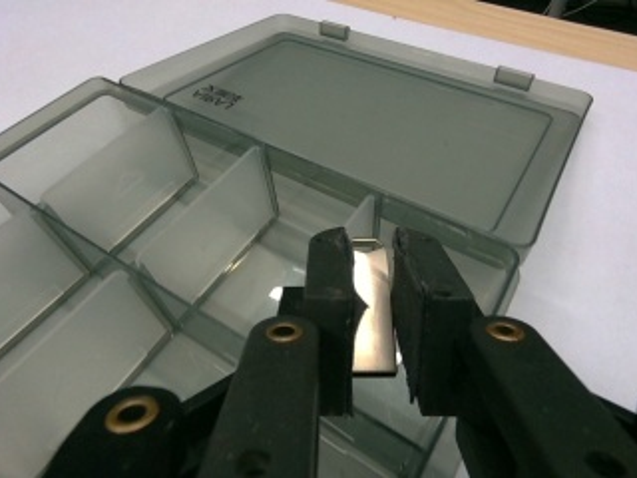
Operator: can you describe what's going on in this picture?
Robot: a black two-fingered gripper is holding a small shiny object over a see-through grey box split into compartments. the box sits on a white surface, and there's a strip of light wood in the background.
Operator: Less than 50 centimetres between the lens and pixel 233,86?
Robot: Yes.
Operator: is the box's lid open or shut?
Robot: open, folded back
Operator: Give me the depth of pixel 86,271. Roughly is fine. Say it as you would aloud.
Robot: Eighteen centimetres.
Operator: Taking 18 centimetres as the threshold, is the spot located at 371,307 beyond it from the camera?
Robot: No.
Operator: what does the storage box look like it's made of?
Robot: see-through plastic
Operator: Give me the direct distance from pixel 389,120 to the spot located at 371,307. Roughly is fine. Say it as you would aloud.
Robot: Sixteen centimetres.
